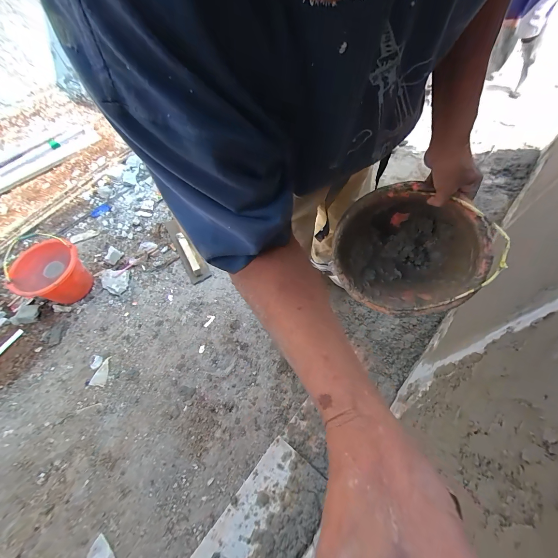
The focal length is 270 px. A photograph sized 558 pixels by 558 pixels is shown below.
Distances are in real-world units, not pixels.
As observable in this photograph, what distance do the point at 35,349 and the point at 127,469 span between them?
26.51 inches

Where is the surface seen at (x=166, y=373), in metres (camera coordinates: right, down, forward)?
(-0.459, 0.383, 1.091)

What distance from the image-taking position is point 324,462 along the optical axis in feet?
3.088

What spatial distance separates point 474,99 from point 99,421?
4.594 feet

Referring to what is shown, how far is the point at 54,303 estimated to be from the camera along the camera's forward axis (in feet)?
4.068

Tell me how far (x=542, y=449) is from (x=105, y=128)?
245.7 cm

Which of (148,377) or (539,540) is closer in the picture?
(539,540)

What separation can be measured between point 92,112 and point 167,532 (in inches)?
98.11

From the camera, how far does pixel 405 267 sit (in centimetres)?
71.7

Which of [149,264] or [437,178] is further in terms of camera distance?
[149,264]

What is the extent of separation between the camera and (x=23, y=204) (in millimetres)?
1568

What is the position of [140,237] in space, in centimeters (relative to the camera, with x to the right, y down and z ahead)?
(-74.0, -22.3, 143.4)

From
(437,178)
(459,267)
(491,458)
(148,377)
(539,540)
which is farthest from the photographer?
(148,377)

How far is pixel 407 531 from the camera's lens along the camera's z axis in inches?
4.78

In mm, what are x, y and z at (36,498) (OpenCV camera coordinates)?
(-841, 762, 933)

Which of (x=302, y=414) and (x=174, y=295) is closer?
(x=302, y=414)

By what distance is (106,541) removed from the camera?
33.69 inches

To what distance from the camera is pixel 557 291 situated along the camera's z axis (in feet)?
1.615

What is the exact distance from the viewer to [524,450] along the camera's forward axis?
33.7cm

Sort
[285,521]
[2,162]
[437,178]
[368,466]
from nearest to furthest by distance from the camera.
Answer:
[368,466], [437,178], [285,521], [2,162]

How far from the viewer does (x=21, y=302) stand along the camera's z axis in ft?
4.296

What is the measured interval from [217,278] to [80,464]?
0.857m

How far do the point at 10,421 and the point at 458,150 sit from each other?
5.391 ft
